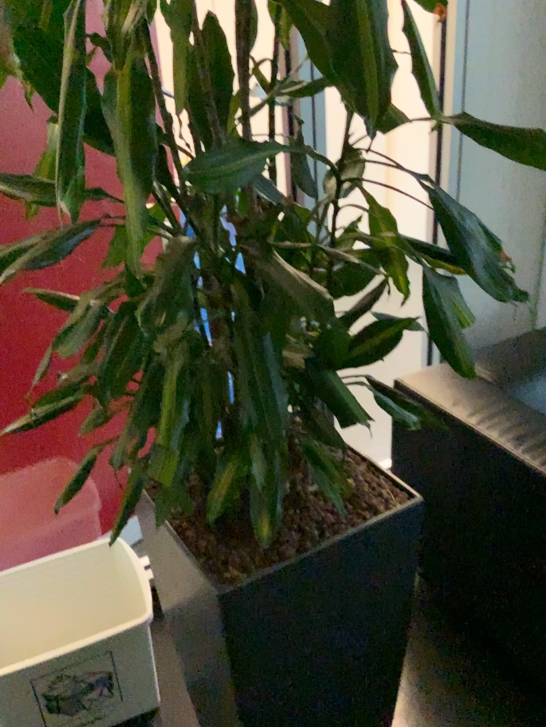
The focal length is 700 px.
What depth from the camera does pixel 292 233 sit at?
0.98 m

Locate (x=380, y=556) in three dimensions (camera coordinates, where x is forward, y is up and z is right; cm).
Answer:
(120, -33, 18)

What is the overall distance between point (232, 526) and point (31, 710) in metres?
0.80

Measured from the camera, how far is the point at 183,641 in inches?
53.0

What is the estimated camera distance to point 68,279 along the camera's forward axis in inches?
67.7

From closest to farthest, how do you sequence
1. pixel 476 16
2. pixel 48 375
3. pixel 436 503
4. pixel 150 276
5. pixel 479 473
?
pixel 150 276
pixel 48 375
pixel 479 473
pixel 436 503
pixel 476 16

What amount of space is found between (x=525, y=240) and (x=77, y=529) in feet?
5.37

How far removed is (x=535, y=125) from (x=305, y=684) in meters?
1.67

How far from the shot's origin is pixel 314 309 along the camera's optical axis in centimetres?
77

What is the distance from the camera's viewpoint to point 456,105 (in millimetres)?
1989

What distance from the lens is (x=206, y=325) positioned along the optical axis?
1034mm

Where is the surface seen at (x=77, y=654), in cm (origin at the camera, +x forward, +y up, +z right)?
(156, -65, -43)

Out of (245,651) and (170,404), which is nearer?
(170,404)

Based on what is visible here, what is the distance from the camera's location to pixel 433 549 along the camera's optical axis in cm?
184

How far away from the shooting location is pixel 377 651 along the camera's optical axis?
1339 mm

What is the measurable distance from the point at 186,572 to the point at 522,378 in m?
1.04

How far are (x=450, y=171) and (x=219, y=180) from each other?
1.30 m

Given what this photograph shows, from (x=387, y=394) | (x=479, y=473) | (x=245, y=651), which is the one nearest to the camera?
(x=387, y=394)

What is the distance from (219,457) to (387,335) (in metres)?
0.31

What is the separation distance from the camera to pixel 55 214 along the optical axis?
156cm

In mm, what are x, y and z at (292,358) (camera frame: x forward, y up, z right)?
(983, 7, 26)

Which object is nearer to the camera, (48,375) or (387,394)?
(387,394)

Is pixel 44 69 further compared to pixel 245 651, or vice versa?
pixel 245 651
